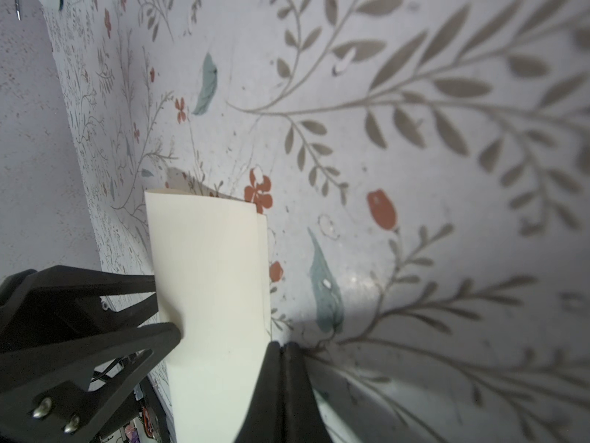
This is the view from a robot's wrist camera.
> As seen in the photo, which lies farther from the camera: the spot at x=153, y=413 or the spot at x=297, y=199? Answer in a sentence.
The spot at x=153, y=413 is the farther one.
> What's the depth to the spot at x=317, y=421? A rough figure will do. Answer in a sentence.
It's 61 mm away.
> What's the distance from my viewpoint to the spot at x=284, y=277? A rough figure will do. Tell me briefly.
Somewhere near 92 mm.
